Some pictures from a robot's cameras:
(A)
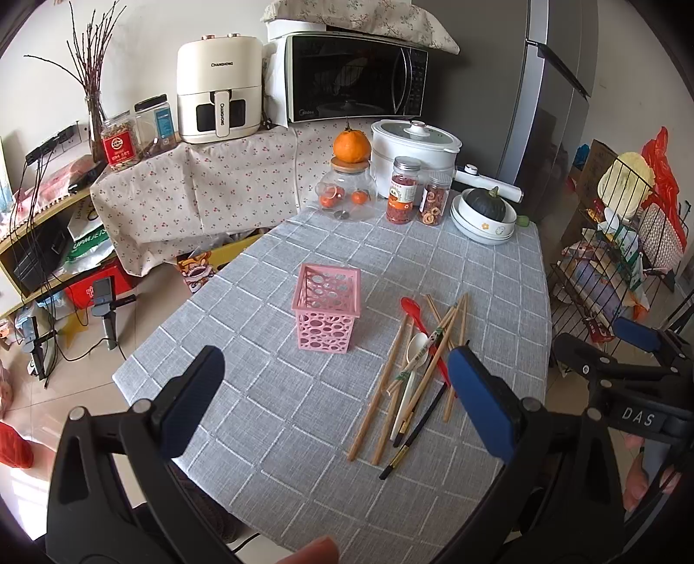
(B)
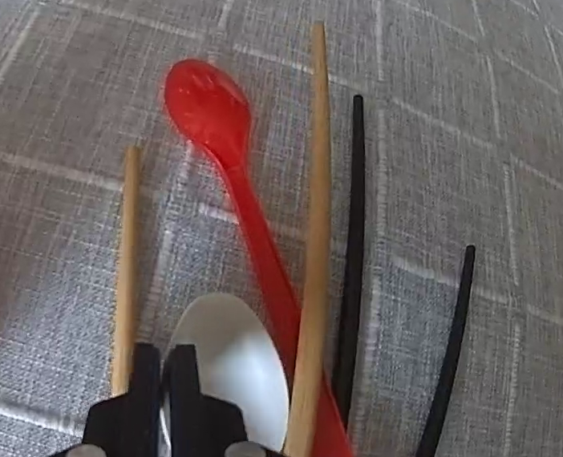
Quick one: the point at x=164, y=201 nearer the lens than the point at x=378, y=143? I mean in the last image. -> Yes
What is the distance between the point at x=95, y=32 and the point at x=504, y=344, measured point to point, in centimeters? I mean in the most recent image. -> 19.4 centimeters
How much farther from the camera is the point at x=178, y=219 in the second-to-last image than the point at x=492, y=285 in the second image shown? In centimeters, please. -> 43.8 centimeters
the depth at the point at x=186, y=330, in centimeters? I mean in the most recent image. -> 12.8 centimeters
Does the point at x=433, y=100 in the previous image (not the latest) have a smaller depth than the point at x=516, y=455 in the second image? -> No
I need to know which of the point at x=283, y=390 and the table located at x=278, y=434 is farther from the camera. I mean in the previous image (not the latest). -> The point at x=283, y=390
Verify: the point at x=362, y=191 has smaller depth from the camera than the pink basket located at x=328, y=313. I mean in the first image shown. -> No
